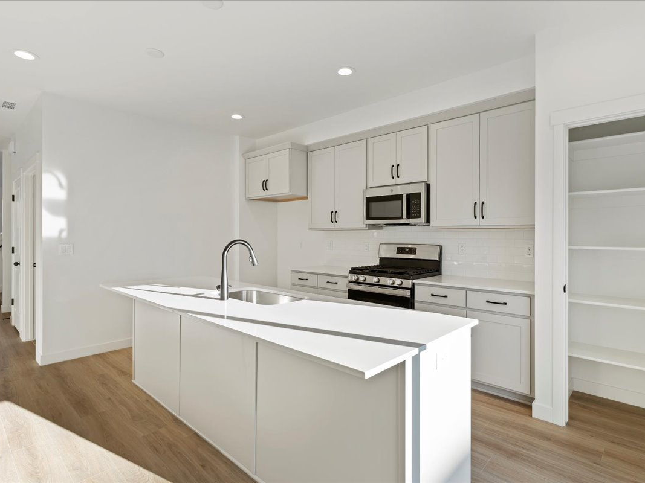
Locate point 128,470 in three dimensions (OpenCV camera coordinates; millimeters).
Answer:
(-1052, 1248, 2053)

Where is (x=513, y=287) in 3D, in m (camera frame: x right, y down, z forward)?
(1.47, 0.35, 2.79)

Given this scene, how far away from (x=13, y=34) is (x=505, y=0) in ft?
11.0

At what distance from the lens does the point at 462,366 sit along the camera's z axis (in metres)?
1.73

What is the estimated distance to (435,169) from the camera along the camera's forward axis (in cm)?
337

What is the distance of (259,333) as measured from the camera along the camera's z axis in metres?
1.63

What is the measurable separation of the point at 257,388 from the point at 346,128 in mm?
3337

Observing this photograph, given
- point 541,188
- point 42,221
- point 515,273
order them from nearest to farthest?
point 541,188, point 515,273, point 42,221

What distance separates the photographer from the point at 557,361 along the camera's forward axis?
2.41 m

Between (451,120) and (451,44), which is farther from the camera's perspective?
(451,120)

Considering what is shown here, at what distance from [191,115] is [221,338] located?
3.23 meters

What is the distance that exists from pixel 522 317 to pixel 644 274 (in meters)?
0.90

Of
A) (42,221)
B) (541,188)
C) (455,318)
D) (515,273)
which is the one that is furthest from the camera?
(42,221)

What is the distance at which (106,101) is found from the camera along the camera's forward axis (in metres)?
4.01

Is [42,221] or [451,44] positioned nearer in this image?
[451,44]

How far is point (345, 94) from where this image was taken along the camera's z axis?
12.4 feet

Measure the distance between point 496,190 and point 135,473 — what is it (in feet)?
10.2

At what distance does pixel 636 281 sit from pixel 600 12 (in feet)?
6.00

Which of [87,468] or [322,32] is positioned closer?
[87,468]

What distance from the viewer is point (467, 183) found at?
10.4 ft

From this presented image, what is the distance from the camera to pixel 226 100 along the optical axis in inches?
155

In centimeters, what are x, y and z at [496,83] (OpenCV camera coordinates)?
(151, -136, 314)

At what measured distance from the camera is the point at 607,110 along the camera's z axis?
2228 mm
